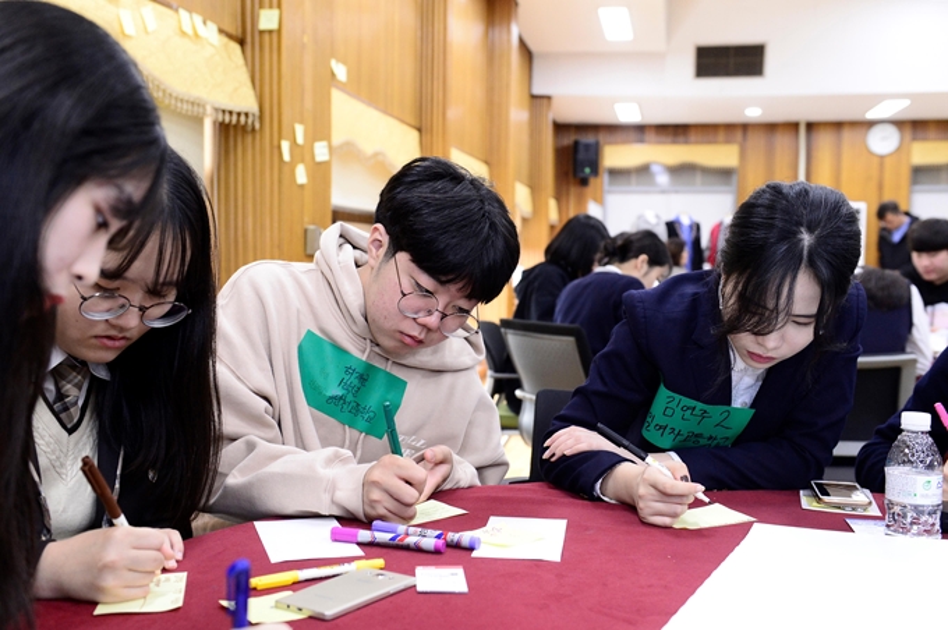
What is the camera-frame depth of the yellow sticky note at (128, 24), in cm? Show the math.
Edge pixels: (123, 8), (130, 36)
True size across the line of sight ≈ 9.1 cm
Size in the image = √((130 - 123)² + (36 - 8)²) = 29 px
Focal length ≈ 860 px
Distance from the camera = focal length · true size / size in the image = 860 · 9.1 / 29 = 269.9 cm
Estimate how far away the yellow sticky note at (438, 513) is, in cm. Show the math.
Edge pixels: (409, 523), (465, 509)
True size across the line of sight ≈ 9.1 cm
Size in the image = √((465 - 409)² + (523 - 509)²) = 58 px
Distance from the camera = focal length · true size / size in the image = 860 · 9.1 / 58 = 134.9 cm
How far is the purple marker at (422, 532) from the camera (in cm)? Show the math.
Edge pixels: (372, 522), (480, 544)
True size across the line of sight ≈ 15.0 cm
Size in the image = √((480 - 372)² + (544 - 522)²) = 110 px
Distance from the camera = focal length · true size / size in the image = 860 · 15.0 / 110 = 117.3 cm
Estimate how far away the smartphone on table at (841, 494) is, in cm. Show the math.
Edge pixels: (813, 492), (869, 496)
True size across the line of sight ≈ 9.6 cm
Size in the image = √((869 - 813)² + (496 - 492)²) = 56 px
Distance from the camera = focal length · true size / size in the image = 860 · 9.6 / 56 = 147.4 cm
